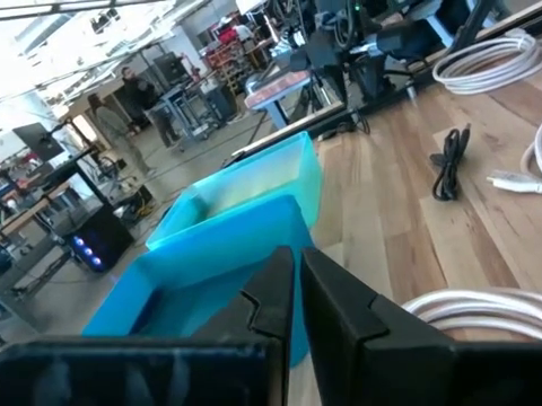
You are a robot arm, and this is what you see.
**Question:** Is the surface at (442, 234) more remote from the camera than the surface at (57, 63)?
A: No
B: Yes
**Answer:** A: No

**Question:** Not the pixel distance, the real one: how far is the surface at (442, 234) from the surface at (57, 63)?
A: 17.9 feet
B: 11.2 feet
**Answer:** A: 17.9 feet

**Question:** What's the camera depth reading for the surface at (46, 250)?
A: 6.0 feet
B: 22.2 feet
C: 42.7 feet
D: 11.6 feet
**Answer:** D: 11.6 feet

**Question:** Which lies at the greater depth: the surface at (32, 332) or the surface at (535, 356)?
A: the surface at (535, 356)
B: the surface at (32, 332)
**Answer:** B: the surface at (32, 332)

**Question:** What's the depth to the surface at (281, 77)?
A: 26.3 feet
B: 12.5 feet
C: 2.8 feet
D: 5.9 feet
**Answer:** D: 5.9 feet

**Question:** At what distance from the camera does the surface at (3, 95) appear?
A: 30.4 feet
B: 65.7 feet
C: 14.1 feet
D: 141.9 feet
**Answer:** C: 14.1 feet

